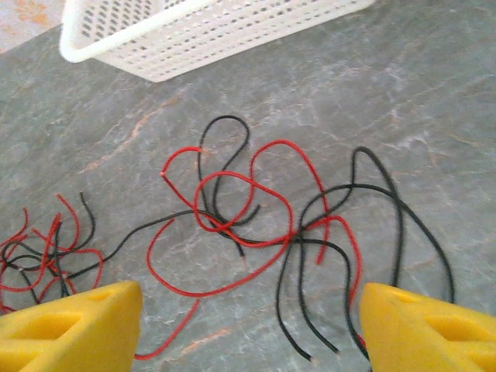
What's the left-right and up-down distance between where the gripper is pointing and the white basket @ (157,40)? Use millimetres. 90 mm to the left and 69 mm up.
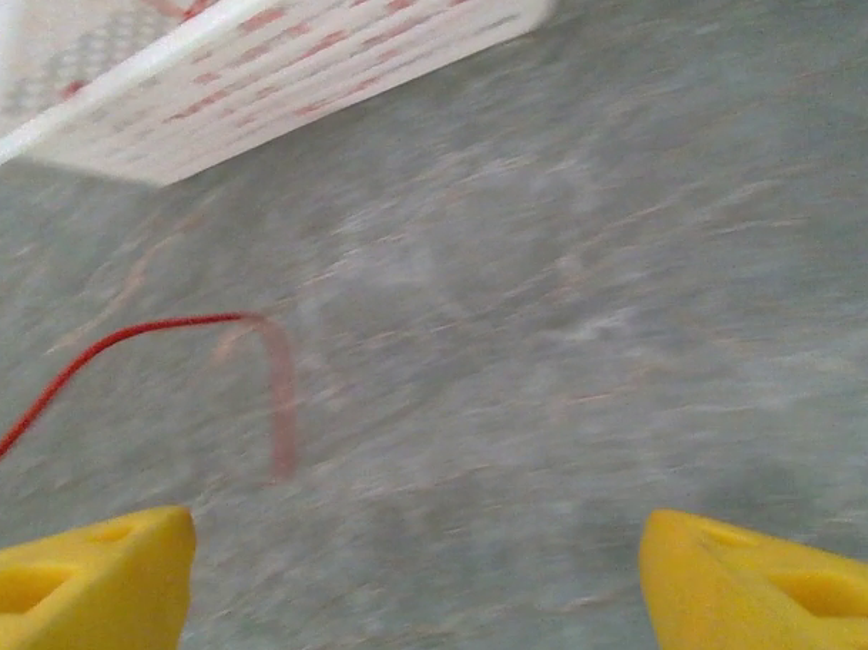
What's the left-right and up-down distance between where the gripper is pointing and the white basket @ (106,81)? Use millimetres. 132 mm to the left and 63 mm up.
